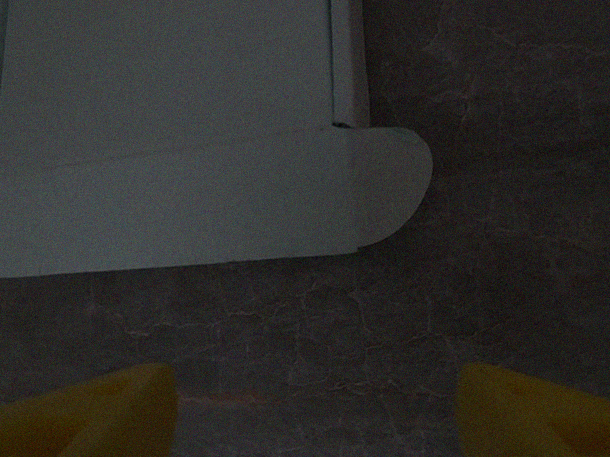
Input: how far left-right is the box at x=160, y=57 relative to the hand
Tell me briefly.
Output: Should be 2.2 in to the left.
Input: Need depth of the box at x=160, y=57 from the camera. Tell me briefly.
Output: The camera is 7.0 in from the box at x=160, y=57.
